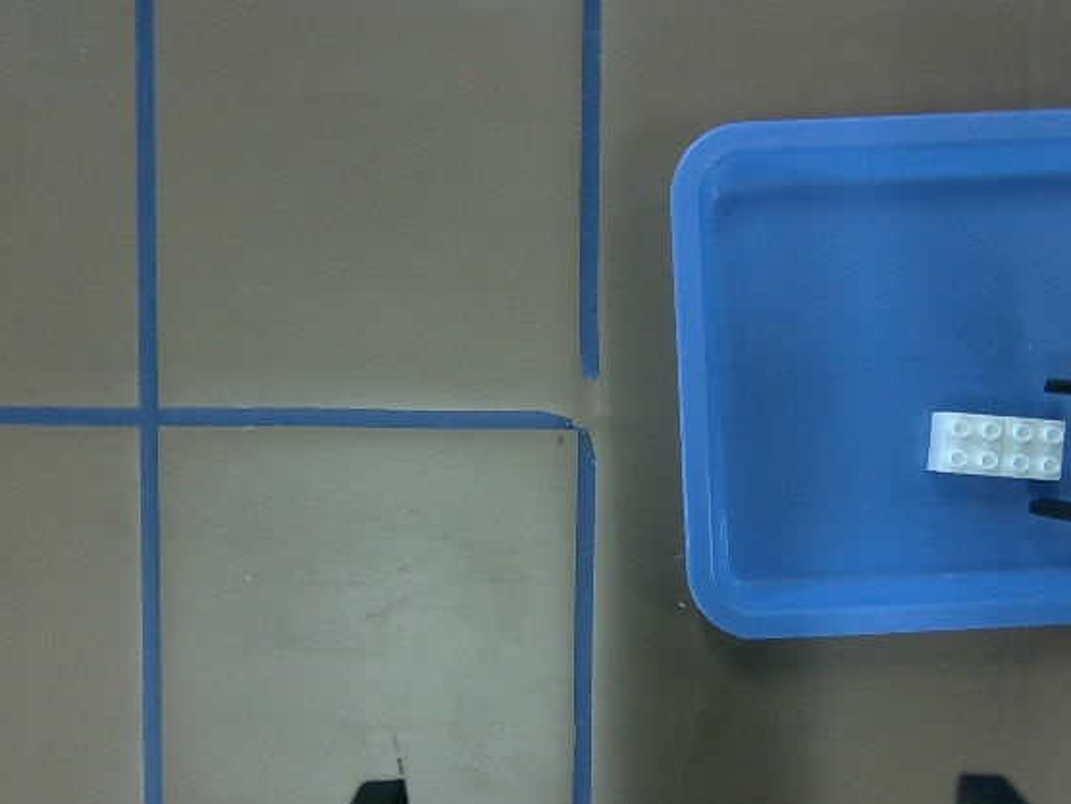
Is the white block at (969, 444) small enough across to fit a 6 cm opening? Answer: yep
